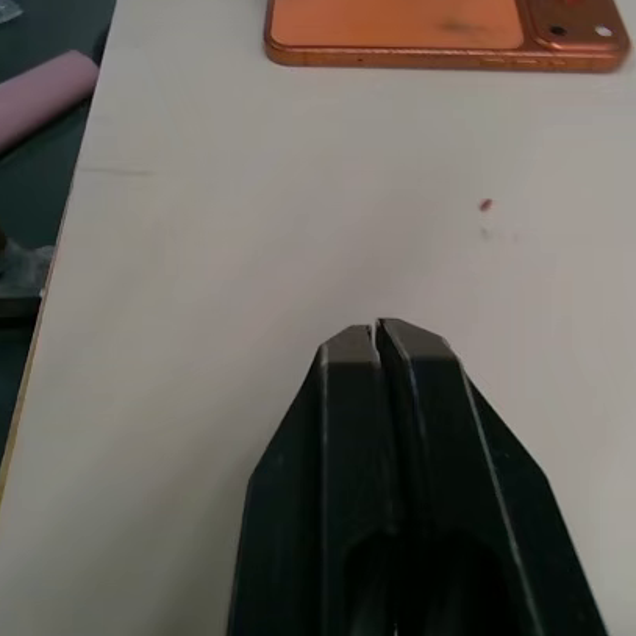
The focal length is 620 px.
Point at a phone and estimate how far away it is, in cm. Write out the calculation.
Location: (430, 25)
Edges: (268, 9), (619, 15)
Size in the image = √((619 − 268)² + (15 − 9)²) = 351 px
Actual size ≈ 14.2 cm
Depth = focal length × actual size / size in the image = 620 × 14.2 / 351 = 25.1 cm
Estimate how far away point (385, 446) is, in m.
0.065
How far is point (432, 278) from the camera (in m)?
0.183
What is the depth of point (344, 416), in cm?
6.7
